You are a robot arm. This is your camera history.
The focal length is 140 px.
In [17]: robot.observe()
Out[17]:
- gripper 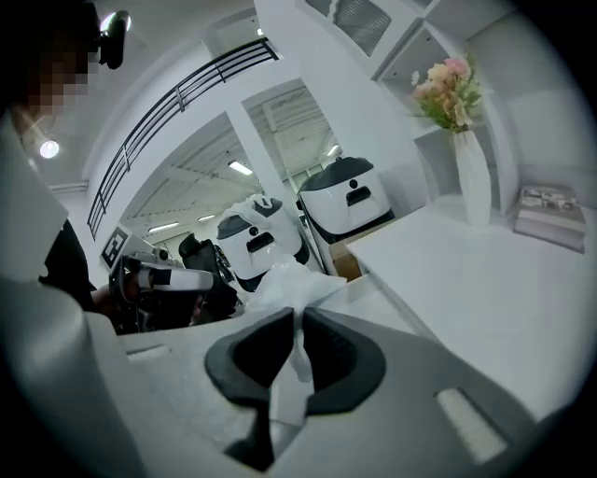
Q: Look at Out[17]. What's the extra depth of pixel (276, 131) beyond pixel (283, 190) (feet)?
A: 3.8 feet behind.
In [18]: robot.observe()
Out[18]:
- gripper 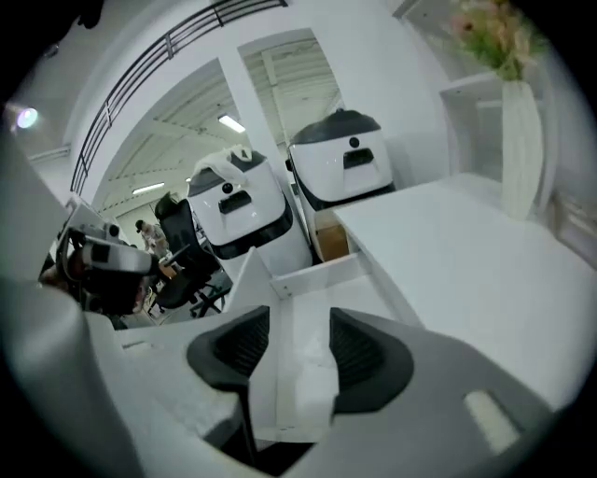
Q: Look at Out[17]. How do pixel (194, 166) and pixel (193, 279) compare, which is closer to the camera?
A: Pixel (193, 279) is closer to the camera.
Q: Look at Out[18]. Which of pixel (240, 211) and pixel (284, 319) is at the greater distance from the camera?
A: Pixel (240, 211) is further.
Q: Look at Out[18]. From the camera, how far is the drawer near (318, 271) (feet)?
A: About 1.2 feet from the camera.
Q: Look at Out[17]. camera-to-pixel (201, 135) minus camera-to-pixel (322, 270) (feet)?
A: My estimate is 1.2 feet.
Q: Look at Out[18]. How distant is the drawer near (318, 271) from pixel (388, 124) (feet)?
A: 3.4 feet
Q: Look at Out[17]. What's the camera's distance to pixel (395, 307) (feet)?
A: Approximately 1.2 feet.
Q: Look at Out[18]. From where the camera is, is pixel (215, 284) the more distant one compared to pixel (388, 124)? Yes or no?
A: Yes.
